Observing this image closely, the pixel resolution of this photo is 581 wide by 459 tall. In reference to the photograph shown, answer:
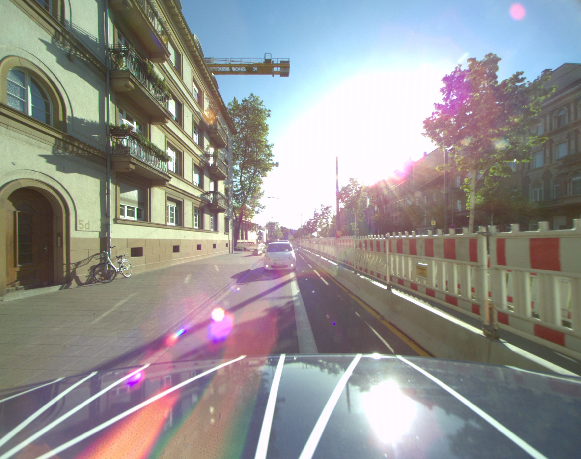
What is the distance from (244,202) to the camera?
33.1m

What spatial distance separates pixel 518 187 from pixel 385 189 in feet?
142

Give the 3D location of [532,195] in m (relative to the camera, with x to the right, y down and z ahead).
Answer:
(28.73, -3.93, 28.11)

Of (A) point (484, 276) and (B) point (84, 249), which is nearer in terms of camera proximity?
(A) point (484, 276)

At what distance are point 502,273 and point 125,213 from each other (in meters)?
12.1

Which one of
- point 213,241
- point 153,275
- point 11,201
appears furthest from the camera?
point 213,241

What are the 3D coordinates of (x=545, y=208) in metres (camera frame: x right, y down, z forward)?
(27.39, -2.22, 25.37)

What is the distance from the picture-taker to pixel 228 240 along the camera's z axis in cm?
2511

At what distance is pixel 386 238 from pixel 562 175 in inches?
1319

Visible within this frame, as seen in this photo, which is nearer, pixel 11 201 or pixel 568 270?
pixel 568 270

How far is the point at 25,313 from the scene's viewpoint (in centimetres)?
471

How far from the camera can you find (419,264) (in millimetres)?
3334

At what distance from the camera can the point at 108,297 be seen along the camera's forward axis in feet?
20.1

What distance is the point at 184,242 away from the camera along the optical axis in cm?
1454

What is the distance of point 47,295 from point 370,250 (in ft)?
28.9

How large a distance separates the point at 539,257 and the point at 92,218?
22.8 meters

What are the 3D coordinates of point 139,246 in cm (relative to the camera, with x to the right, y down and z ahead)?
(-691, 78, 1003)

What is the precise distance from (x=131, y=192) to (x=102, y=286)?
4556 millimetres

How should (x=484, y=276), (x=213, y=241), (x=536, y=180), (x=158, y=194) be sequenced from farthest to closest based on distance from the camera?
(x=536, y=180) > (x=213, y=241) > (x=158, y=194) > (x=484, y=276)

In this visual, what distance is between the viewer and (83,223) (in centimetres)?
732

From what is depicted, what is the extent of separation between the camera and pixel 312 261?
51.8 ft

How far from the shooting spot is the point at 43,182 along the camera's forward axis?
6147 mm

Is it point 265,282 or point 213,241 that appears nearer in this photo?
point 265,282
